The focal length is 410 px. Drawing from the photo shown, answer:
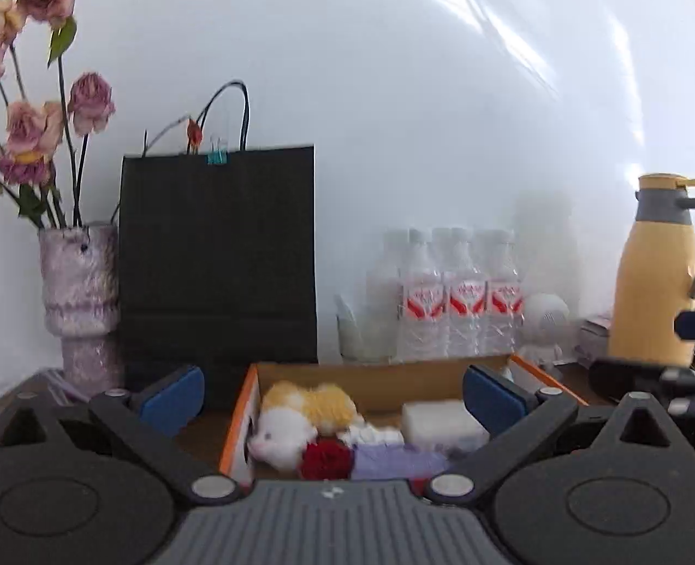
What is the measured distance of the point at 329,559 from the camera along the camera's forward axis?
0.147 ft

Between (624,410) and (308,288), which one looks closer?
(624,410)

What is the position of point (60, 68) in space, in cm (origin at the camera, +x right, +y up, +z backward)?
(-31.8, 23.5, -32.3)

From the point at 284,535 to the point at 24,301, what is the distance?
0.753 m

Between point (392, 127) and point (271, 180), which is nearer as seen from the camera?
point (271, 180)

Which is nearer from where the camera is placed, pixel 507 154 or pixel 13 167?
pixel 13 167

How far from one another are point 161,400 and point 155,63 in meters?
0.607

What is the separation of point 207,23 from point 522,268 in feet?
2.066

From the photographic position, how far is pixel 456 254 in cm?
57.0

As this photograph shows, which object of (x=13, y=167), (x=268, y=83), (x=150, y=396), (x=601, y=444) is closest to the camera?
(x=601, y=444)

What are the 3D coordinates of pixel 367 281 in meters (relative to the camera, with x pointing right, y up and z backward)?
(0.030, 0.001, -0.599)

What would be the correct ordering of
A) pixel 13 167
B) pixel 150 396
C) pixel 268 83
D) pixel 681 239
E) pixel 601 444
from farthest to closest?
pixel 268 83, pixel 681 239, pixel 13 167, pixel 150 396, pixel 601 444

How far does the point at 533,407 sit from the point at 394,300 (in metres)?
0.487

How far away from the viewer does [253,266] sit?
47.1cm

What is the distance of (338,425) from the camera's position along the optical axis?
42.4 centimetres

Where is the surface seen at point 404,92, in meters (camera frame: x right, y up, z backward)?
(0.086, 0.280, -0.554)

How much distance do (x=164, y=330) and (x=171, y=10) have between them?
0.499 m

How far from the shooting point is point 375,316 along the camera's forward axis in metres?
0.589

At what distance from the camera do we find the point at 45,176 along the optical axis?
1.250 feet

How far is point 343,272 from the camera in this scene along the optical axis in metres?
0.595

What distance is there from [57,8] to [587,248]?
31.99 inches

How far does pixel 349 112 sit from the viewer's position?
0.555m

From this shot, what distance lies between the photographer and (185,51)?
518 millimetres
